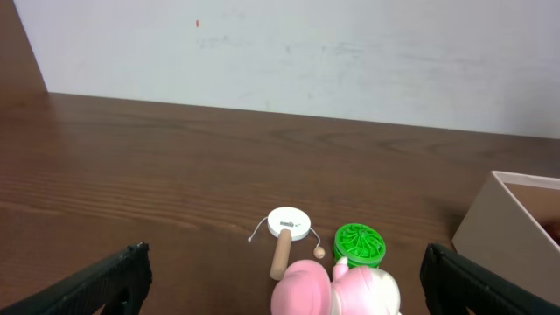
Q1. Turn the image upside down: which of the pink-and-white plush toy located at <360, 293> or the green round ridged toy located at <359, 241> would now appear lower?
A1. The green round ridged toy.

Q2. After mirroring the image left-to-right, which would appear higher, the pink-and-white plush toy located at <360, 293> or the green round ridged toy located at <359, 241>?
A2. The green round ridged toy.

